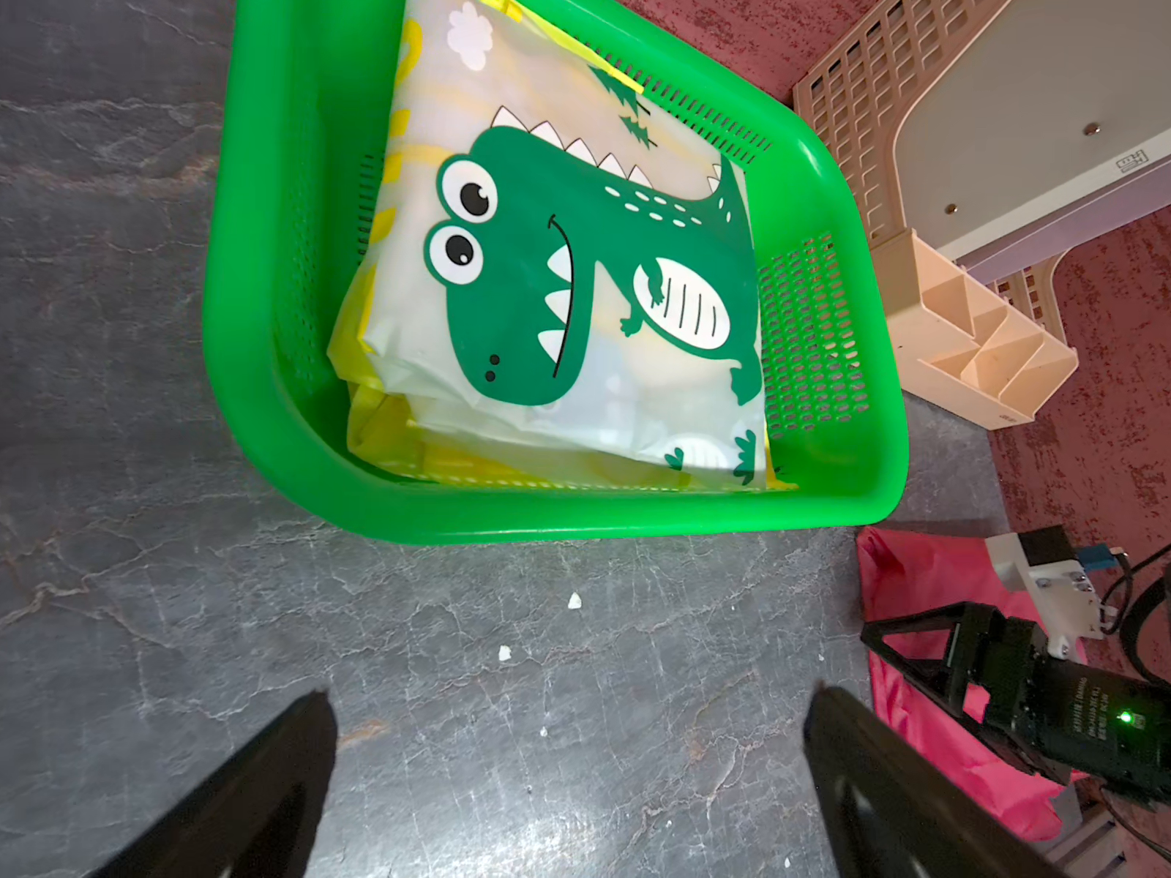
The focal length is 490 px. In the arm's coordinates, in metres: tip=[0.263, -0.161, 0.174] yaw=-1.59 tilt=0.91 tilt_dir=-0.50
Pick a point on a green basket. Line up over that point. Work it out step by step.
Green basket: pixel (286, 410)
Going straight down, the gripper lands at: (394, 649)
Error right in the picture ≈ -0.057 m
Error up in the picture ≈ 0.072 m
Picture right, in the arm's axes = (cos(yaw), sin(yaw)) = (cos(-1.59), sin(-1.59)) = (-0.019, -1.000)
Picture up, in the arm's axes = (-sin(yaw), cos(yaw)) = (1.000, -0.019)
Move = error right * picture right + error up * picture up = -0.057 * (-0.019, -1.000) + 0.072 * (1.000, -0.019) = (0.073, 0.056) m
New position = tip + move = (0.263, -0.161) + (0.073, 0.056) = (0.336, -0.105) m
Length of the move = sqrt(0.073^2 + 0.056^2) = 0.092 m
Lined up to begin with (within 0.02 m)? 0.092 >= 0.02, so no
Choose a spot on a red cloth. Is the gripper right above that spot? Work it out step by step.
Red cloth: pixel (921, 571)
Going straight down, the gripper lands at: (394, 649)
Error right in the picture ≈ 0.415 m
Error up in the picture ≈ 0.040 m
Picture right, in the arm's axes = (cos(yaw), sin(yaw)) = (cos(-1.59), sin(-1.59)) = (-0.019, -1.000)
Picture up, in the arm's axes = (-sin(yaw), cos(yaw)) = (1.000, -0.019)
Move = error right * picture right + error up * picture up = 0.415 * (-0.019, -1.000) + 0.040 * (1.000, -0.019) = (0.032, -0.416) m
New position = tip + move = (0.263, -0.161) + (0.032, -0.416) = (0.295, -0.577) m
Length of the move = sqrt(0.032^2 + (-0.416)^2) = 0.417 m
Lined up (within 0.02 m)? 0.417 >= 0.02, so no
